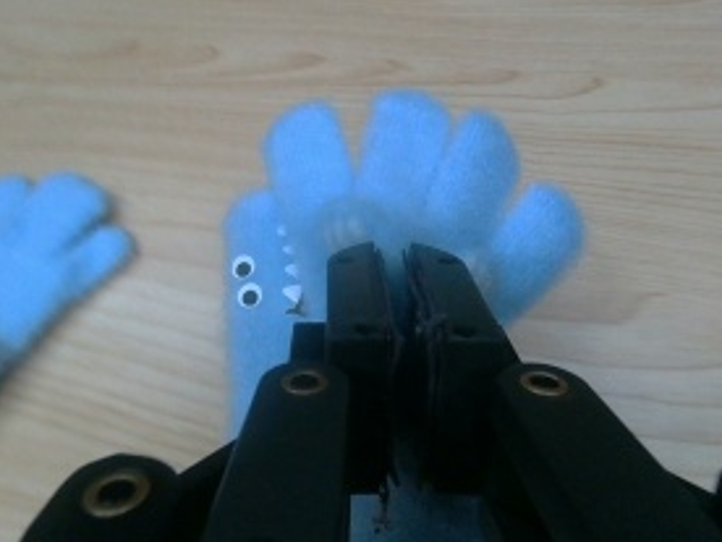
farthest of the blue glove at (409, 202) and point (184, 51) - point (184, 51)
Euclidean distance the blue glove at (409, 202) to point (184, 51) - 0.164 m
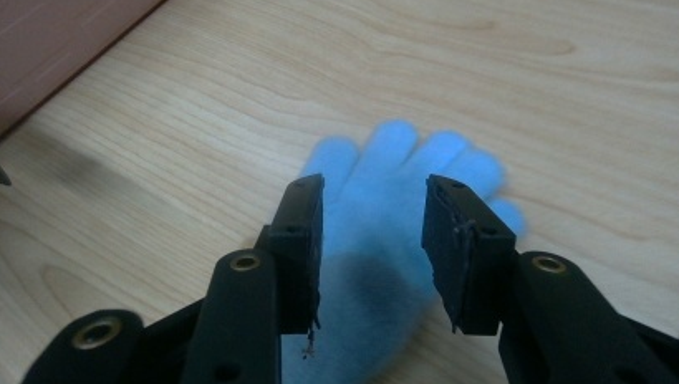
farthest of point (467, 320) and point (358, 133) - point (358, 133)
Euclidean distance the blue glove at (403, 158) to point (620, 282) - 0.091 m
